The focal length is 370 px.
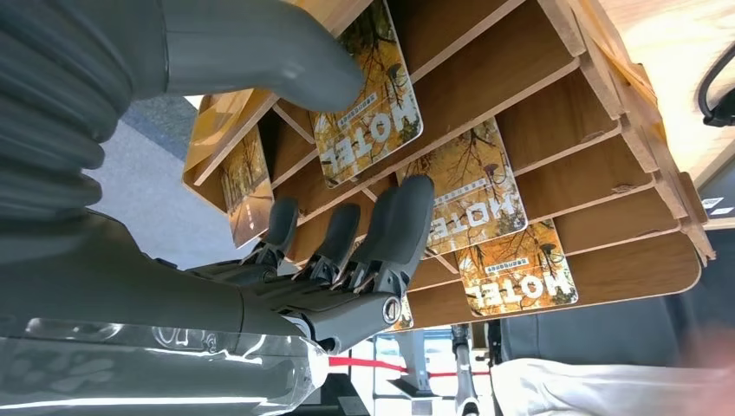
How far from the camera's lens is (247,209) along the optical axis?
0.646ft

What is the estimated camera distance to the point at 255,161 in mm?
189

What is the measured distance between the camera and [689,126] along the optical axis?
28.1cm

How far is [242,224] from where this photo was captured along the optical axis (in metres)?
0.202

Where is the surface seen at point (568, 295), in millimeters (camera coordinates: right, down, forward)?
(92, 37, 169)

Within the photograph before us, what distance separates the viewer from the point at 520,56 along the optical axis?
12.3 cm

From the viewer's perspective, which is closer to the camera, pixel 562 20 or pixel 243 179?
pixel 562 20

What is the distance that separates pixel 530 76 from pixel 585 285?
0.387 feet

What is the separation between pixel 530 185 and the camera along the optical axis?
6.44 inches

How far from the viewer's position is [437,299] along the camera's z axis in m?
0.220

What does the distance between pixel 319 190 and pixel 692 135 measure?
304mm

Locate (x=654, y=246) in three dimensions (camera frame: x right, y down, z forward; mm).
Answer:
(129, 15, 165)

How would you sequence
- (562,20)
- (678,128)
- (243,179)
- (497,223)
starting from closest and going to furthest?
(562,20) < (497,223) < (243,179) < (678,128)

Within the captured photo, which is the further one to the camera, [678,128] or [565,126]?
[678,128]

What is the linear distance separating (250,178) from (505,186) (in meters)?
0.125

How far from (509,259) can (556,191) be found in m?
0.048

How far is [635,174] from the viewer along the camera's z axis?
0.433 ft
